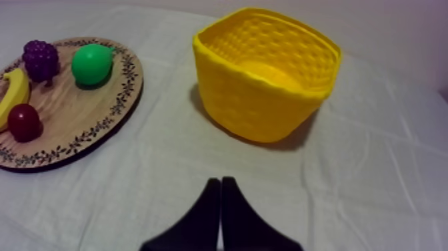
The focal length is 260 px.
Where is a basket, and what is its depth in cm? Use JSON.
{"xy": [266, 80], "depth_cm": 26.1}
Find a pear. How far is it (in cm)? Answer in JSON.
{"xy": [91, 63], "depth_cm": 32.7}
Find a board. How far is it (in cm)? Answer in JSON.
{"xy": [100, 117], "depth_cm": 31.4}
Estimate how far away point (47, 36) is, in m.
0.439
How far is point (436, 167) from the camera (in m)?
0.390
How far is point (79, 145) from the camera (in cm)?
27.7
